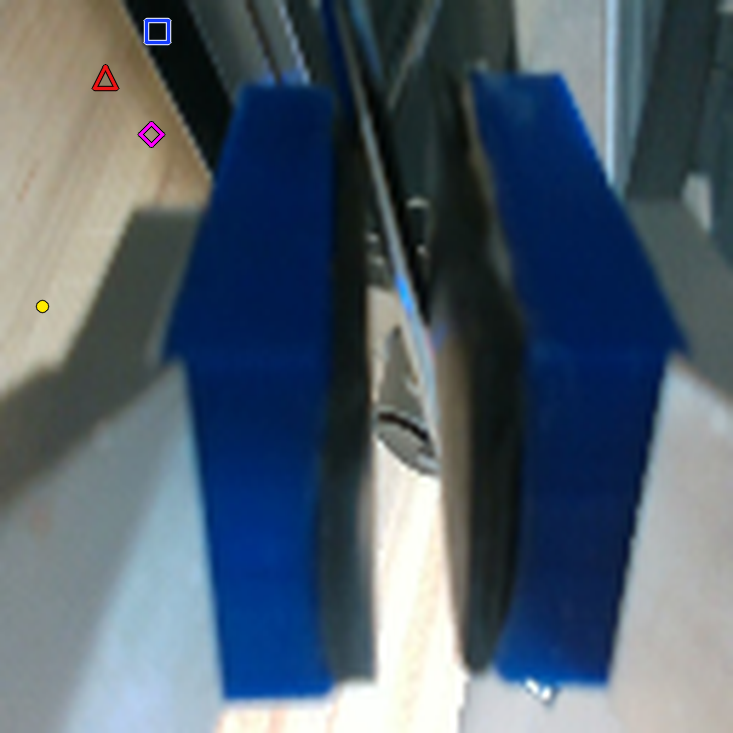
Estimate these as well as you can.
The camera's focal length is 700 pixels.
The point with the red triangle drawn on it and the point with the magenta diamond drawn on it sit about 0.018 meters from each other.
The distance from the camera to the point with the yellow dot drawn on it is 0.165 meters.
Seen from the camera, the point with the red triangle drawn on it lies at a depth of 0.169 meters.
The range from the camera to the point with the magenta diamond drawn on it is 0.184 meters.
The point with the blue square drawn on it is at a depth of 0.162 meters.
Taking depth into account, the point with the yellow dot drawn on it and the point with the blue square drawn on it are 0.054 meters apart.
